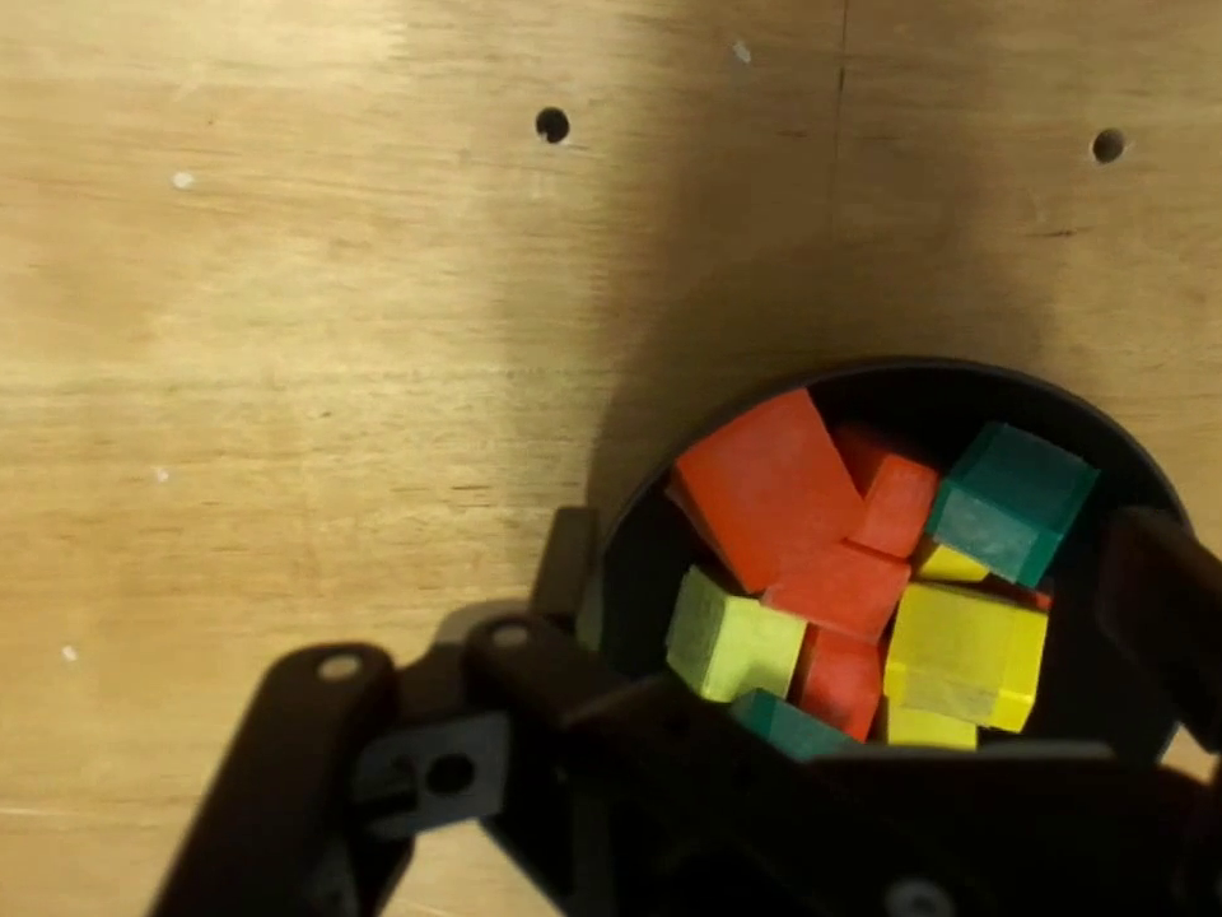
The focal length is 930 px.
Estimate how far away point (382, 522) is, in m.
0.295
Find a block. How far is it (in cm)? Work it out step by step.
Position in the image: (965, 651)
Edge pixels: (889, 646), (1039, 668)
Size in the image = √((1039 - 889)² + (668 - 646)²) = 152 px
Real size ≈ 4.2 cm
Distance from the camera = focal length × real size / size in the image = 930 × 4.2 / 152 = 25.7 cm
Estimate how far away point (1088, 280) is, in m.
0.284
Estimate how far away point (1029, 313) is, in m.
0.286
